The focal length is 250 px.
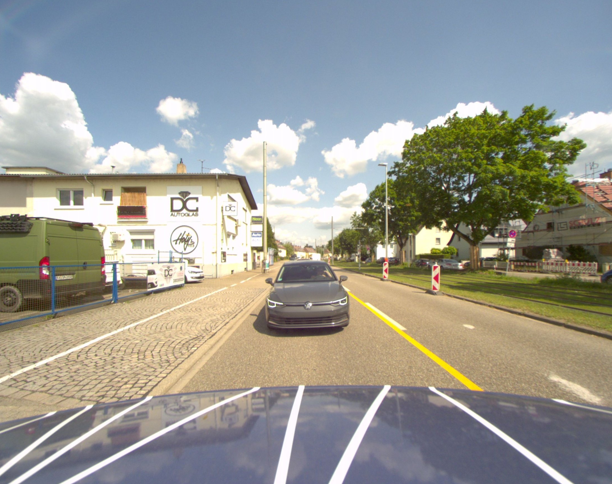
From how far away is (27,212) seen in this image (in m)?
17.8

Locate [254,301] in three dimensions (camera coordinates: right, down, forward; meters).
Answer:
(-2.01, 2.28, 9.60)

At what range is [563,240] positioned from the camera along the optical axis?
95.2 ft

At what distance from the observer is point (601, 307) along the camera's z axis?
323 inches

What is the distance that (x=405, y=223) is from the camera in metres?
36.7

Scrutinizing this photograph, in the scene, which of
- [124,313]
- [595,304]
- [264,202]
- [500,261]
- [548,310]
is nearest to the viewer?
[124,313]

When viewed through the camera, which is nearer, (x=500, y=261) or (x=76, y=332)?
(x=76, y=332)

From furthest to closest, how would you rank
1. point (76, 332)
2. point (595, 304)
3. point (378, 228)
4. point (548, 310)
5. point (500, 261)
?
point (378, 228) > point (500, 261) > point (595, 304) > point (548, 310) > point (76, 332)

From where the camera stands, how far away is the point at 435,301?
371 inches

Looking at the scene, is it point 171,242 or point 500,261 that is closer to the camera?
point 171,242

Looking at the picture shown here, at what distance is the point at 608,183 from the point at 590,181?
70.9 inches

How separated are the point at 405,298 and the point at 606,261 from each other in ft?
95.8

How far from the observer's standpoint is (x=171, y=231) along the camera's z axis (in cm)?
1781

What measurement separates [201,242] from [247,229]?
28.4 ft

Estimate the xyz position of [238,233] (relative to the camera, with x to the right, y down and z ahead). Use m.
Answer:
(-6.09, -0.74, 22.85)

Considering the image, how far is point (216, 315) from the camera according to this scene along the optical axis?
7.08 m

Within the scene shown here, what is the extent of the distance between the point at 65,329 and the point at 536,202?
3130 centimetres

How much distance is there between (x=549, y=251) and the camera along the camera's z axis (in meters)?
26.3

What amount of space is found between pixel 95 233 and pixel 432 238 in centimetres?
6372

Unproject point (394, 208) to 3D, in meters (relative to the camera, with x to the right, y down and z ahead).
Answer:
(13.29, -4.96, 39.01)

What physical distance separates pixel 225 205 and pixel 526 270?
30159 mm

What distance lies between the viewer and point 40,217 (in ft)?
58.3

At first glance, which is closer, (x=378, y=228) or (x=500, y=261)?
(x=500, y=261)
